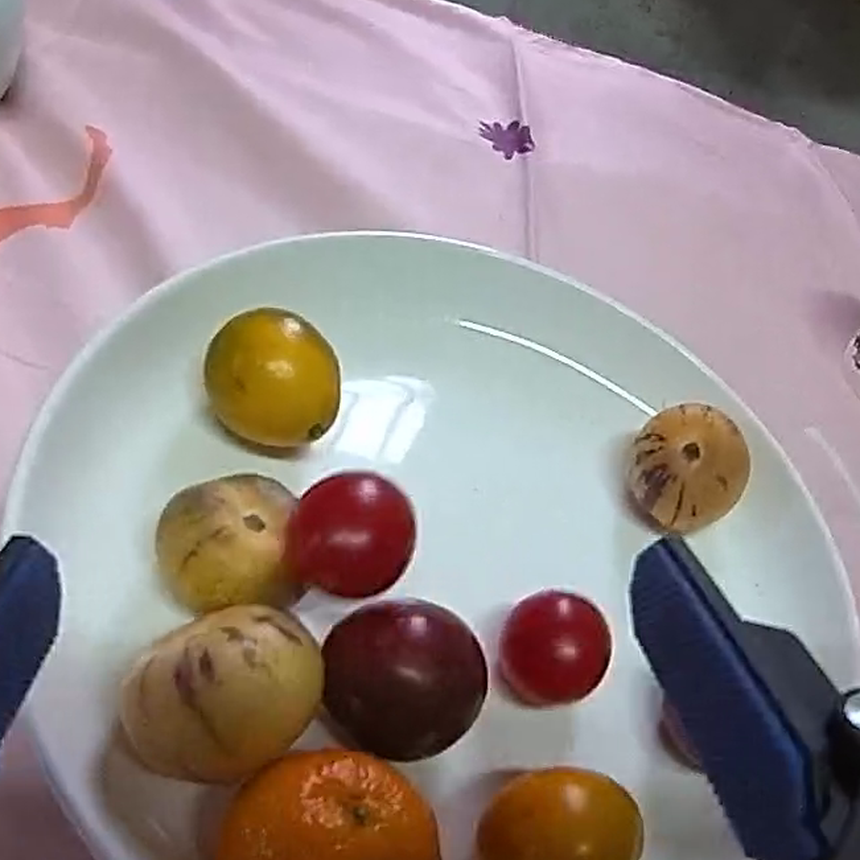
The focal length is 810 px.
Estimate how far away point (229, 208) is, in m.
0.322
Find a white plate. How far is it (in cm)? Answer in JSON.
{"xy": [601, 315], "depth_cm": 29.3}
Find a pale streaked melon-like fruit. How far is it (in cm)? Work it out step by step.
Location: (227, 542)
Opposite edges: (155, 544), (286, 544)
Apparent span = 286 - 155 = 131 px
Physical span ~ 3.1 cm
Depth = focal length * physical span / apparent span = 810 * 3.1 / 131 = 19.2 cm
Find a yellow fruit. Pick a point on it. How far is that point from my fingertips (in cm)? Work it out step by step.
Where the fingertips would meet: at (341, 533), depth ~ 13.1 cm
Yellow fruit: at (271, 377), depth ~ 22.5 cm
Forward = object depth - fingertip depth = 22.5 - 13.1 = 9.4 cm
Right of the fingertips ~ -1.9 cm
Down from the fingertips ~ -1.9 cm
Straight-line distance = sqrt(forward**2 + right**2 + down**2) = sqrt(9.4**2 + (-1.9)**2 + (-1.9)**2) = 9.8 cm
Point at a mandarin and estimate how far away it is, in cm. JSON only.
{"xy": [326, 852], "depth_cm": 13.0}
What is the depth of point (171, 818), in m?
0.150
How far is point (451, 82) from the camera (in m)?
0.436
